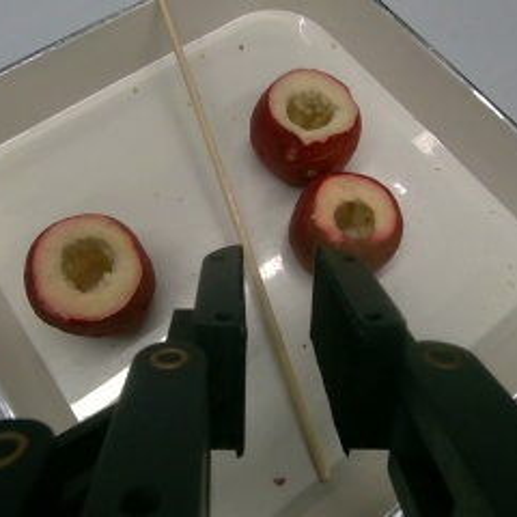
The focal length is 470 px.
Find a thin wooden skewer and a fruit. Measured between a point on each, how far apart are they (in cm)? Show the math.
Thin wooden skewer: at (257, 285), depth ≈ 12.8 cm
Fruit: at (89, 272), depth ≈ 11.3 cm
Difference across the image ≈ 4.2 cm
Depth difference = 12.8 − 11.3 = 1.5 cm
Distance = √(difference across the image² + depth difference²) = √(4.2² + 1.5²) = 4.5 cm
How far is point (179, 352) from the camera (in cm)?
6.7
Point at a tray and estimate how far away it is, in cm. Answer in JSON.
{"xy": [498, 278], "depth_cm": 13.3}
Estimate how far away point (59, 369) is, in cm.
12.0
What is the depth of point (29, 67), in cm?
13.5
